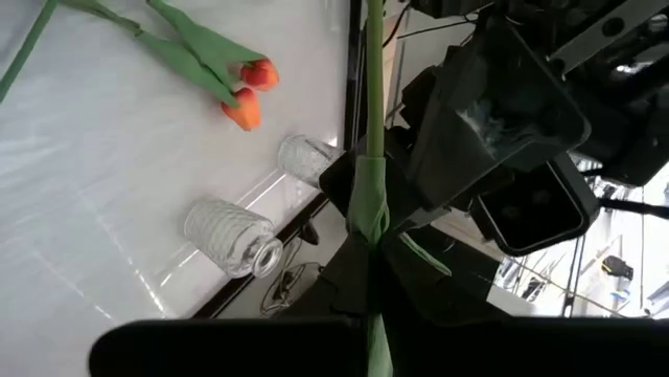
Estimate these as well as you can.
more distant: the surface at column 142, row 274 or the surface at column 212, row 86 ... The surface at column 142, row 274
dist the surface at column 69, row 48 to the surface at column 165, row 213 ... 7 in
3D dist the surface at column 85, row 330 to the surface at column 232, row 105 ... 10 in
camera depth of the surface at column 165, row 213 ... 14 in
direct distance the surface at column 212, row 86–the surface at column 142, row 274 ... 8 in
